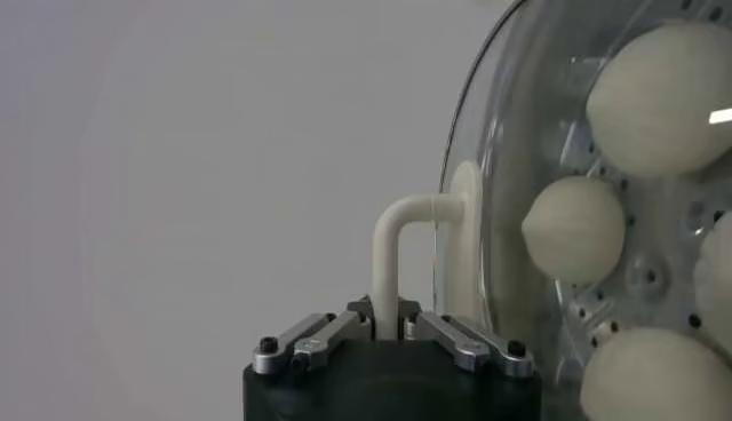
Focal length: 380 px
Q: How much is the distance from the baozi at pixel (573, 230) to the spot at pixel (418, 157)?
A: Approximately 0.328 metres.
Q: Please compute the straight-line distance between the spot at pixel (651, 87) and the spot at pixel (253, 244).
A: Around 0.461 metres, point to point.
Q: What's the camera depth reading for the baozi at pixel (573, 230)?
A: Depth: 0.223 metres.
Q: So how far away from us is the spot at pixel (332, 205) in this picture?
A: Depth: 0.526 metres.
